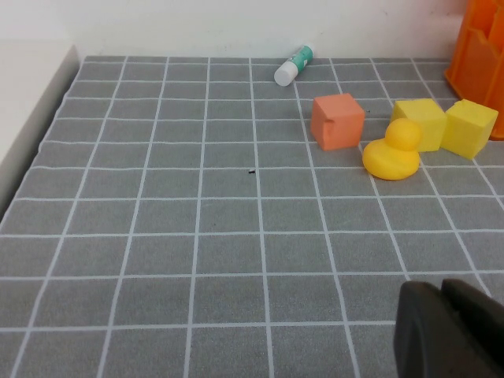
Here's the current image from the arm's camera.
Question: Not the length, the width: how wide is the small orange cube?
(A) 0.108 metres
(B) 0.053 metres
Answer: B

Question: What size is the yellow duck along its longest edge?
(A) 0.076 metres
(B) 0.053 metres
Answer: B

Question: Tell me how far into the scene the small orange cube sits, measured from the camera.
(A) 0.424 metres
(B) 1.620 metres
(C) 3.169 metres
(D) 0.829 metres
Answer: A

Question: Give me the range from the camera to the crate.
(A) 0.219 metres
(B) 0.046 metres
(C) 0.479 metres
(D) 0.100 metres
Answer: C

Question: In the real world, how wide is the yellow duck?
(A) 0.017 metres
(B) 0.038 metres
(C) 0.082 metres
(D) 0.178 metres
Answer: B

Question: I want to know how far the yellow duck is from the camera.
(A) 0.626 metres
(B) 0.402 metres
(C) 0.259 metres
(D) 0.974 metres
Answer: B

